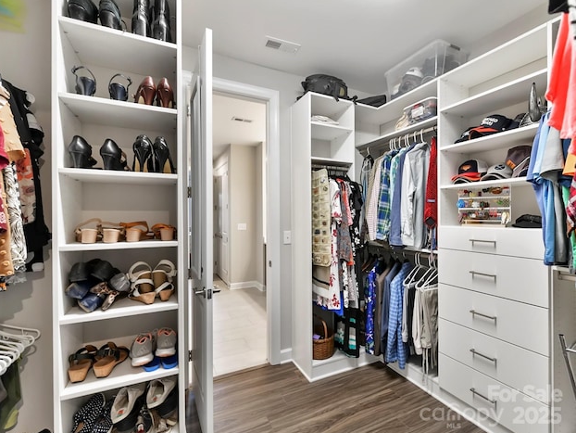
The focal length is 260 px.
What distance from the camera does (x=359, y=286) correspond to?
2.23 meters

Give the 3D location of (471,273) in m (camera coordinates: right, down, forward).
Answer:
(1.11, 0.34, 1.56)

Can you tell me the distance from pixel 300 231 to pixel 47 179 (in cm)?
160

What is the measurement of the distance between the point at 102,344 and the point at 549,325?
2294 mm

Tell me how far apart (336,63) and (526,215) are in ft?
5.69

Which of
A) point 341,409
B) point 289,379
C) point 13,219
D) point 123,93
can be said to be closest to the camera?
point 13,219

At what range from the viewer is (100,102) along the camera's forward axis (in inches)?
44.8

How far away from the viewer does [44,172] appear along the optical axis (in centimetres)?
133

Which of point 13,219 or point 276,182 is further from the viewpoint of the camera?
point 276,182

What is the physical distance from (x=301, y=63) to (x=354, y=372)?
2.59 metres

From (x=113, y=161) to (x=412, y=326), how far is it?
214 centimetres

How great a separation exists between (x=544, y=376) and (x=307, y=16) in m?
2.37

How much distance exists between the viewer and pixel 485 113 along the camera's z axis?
1.79 metres

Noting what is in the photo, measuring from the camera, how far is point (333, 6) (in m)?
1.57

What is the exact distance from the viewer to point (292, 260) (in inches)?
90.4

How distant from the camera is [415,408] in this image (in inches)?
67.1

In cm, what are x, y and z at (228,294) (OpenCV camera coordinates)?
(-98, 127, 423)

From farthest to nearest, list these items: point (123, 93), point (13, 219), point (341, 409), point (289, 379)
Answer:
point (289, 379)
point (341, 409)
point (123, 93)
point (13, 219)

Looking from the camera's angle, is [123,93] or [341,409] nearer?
[123,93]

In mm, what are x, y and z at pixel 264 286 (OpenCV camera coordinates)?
(-396, 1170, 4352)

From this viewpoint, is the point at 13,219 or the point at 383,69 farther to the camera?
the point at 383,69

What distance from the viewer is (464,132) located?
1835mm

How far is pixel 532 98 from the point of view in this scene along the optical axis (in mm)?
1315
